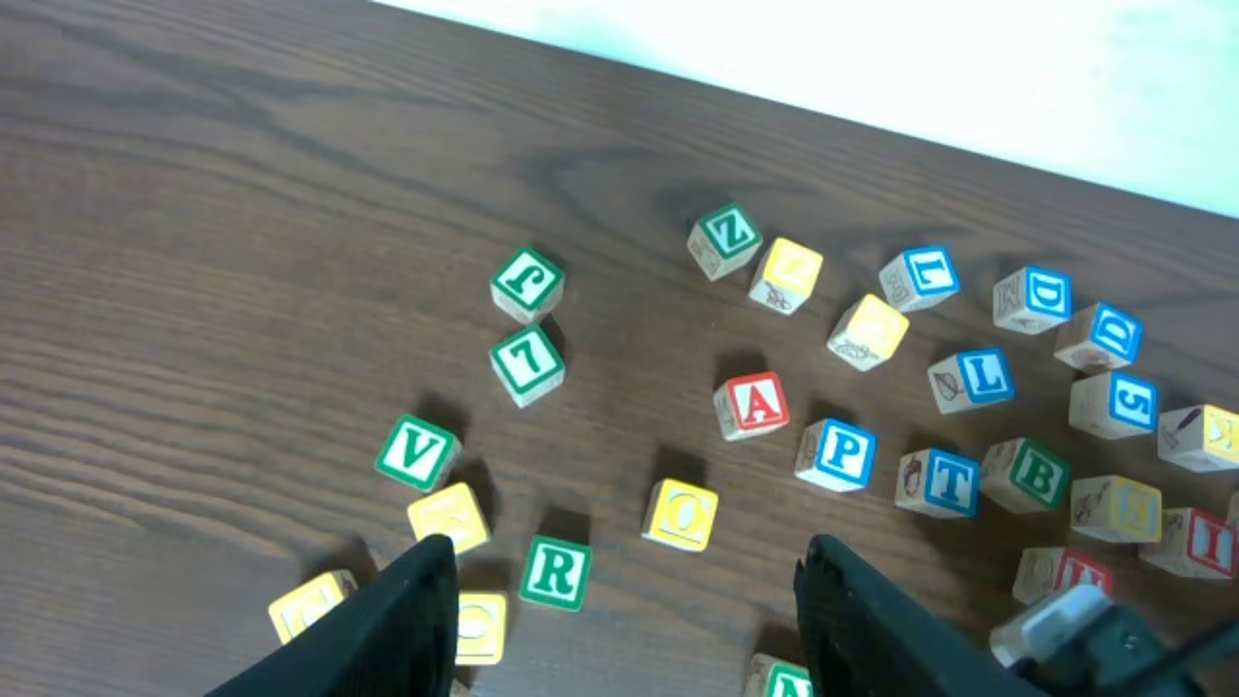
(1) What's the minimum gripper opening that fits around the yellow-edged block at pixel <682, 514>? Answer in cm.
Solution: 3.3 centimeters or so.
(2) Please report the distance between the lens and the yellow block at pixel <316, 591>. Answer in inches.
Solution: Maybe 11.2 inches.
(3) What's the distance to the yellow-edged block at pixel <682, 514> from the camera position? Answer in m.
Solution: Its depth is about 0.316 meters.
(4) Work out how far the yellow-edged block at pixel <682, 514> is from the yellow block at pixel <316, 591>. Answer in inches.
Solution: Somewhere around 6.9 inches.
